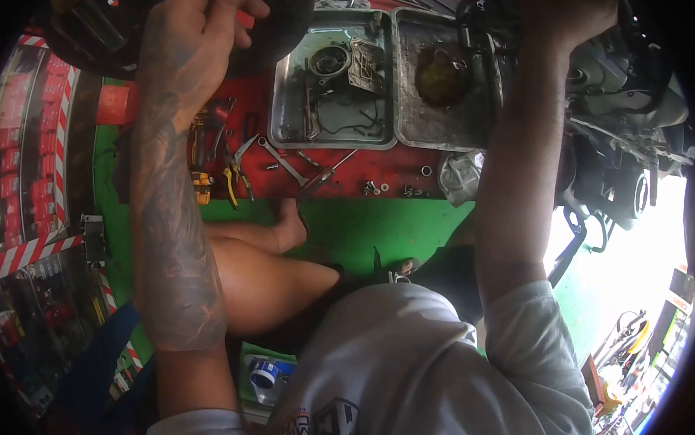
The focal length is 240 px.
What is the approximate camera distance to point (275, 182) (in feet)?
1.82

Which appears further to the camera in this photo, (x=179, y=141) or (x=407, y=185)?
(x=407, y=185)

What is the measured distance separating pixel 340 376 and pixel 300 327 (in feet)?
0.53

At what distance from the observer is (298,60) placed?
49.5 centimetres

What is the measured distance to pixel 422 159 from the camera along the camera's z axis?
54.3cm

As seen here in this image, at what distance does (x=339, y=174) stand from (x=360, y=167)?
5.0 cm

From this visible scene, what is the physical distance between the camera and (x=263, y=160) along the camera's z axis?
1.792 feet

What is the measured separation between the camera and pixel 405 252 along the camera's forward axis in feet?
2.41

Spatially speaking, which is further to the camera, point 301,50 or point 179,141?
point 301,50

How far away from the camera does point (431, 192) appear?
1.822 ft

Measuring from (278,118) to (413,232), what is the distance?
50.6cm

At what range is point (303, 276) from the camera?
1.197ft

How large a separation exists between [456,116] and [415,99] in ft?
0.37

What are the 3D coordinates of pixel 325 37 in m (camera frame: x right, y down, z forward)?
(-0.052, -0.467, 0.489)

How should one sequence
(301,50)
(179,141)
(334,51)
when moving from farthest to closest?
1. (301,50)
2. (334,51)
3. (179,141)

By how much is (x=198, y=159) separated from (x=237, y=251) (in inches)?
13.78

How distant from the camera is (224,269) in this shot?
0.25 metres

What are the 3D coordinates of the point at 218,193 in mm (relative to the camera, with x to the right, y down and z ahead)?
(-342, -66, 571)

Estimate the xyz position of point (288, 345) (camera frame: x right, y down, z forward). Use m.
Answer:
(-0.093, 0.205, 0.337)

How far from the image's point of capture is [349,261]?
771 mm

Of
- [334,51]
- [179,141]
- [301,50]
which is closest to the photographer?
[179,141]

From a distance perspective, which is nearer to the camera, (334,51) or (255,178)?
(334,51)

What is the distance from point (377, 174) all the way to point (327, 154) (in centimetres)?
12.8
